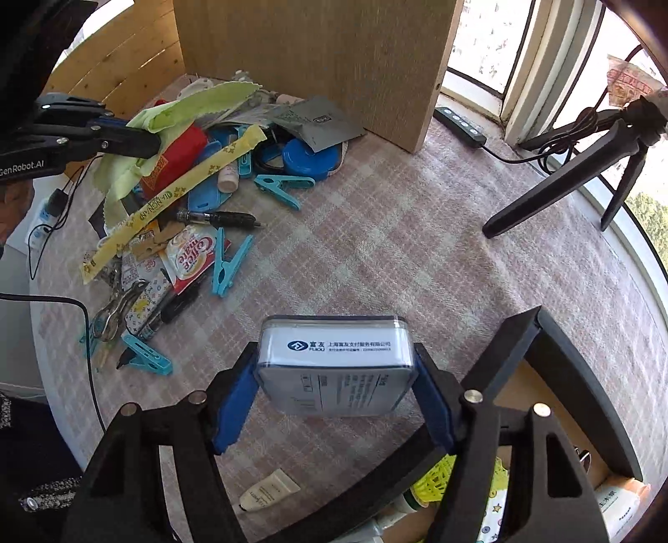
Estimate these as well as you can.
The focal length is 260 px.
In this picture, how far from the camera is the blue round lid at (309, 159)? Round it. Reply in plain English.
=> Relative to the camera, the blue round lid at (309, 159) sits at a depth of 9 inches.
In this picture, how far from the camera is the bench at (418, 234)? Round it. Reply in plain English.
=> Relative to the camera, the bench at (418, 234) sits at a depth of 8 inches.
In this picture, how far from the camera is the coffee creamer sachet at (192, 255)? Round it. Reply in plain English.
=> Relative to the camera, the coffee creamer sachet at (192, 255) sits at a depth of 8 inches.
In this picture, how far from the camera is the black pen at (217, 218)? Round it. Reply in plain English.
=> Relative to the camera, the black pen at (217, 218) sits at a depth of 8 inches.
